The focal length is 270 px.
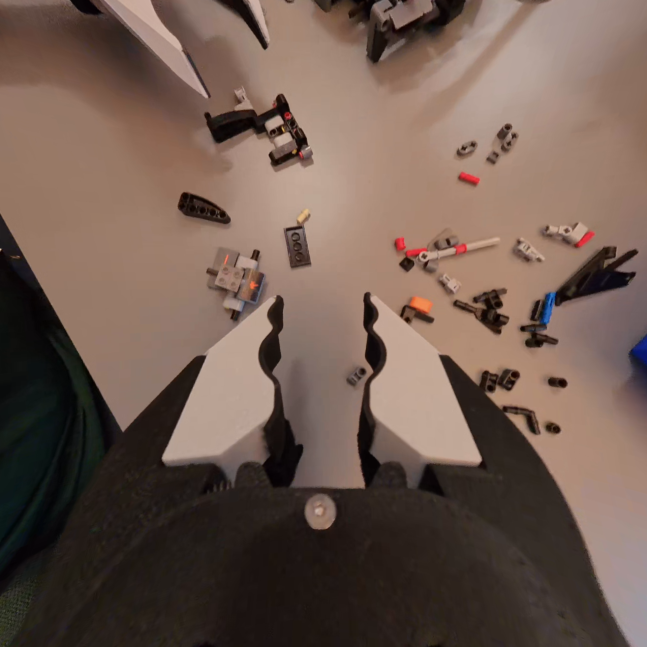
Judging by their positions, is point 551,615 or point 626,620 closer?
point 551,615

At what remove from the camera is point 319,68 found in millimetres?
228

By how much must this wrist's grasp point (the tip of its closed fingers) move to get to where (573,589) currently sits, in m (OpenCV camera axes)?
(0.040, 0.058, -0.108)

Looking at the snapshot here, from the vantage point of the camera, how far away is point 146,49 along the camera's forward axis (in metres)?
0.23

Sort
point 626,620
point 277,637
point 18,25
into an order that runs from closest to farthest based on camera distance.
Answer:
point 277,637 → point 626,620 → point 18,25

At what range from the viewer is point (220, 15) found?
23.5 centimetres

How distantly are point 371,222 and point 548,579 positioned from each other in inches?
8.20

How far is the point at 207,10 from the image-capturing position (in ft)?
0.77

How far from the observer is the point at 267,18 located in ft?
0.77

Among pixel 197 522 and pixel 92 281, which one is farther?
pixel 92 281

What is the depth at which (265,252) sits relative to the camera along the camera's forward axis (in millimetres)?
213

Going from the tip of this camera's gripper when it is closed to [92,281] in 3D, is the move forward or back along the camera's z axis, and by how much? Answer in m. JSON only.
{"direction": "forward", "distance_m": 0.060}

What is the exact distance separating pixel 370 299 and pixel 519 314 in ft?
0.48

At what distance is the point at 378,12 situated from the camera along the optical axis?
7.76 inches

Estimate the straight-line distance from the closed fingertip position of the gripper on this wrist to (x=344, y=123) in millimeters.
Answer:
166

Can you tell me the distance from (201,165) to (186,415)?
0.733 ft

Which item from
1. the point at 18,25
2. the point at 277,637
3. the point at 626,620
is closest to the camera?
the point at 277,637

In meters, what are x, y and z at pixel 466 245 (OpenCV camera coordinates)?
(0.107, -0.059, 0.203)

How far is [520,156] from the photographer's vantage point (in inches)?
8.53

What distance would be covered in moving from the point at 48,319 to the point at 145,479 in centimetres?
31.4

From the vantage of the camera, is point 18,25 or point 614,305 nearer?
point 614,305

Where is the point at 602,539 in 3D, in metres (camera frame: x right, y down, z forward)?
(0.190, 0.147, 0.184)

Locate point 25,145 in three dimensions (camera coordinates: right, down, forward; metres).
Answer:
(-0.247, -0.148, 0.225)

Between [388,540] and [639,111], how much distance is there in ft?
1.19

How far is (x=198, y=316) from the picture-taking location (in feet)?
0.68

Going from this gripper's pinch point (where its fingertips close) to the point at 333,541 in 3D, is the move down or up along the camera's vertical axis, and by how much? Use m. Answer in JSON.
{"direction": "down", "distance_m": 0.052}

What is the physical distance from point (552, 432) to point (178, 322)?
0.28m
